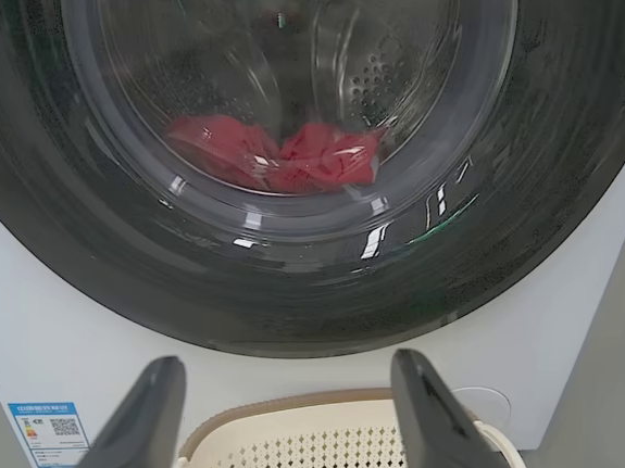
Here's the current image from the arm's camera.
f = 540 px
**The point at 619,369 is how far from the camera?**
around 74.4 cm

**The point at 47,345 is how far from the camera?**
around 46.1 cm

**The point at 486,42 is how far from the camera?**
around 38.8 cm

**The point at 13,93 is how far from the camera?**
around 34.8 cm

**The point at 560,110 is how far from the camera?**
around 36.2 cm

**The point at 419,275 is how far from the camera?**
around 41.0 cm

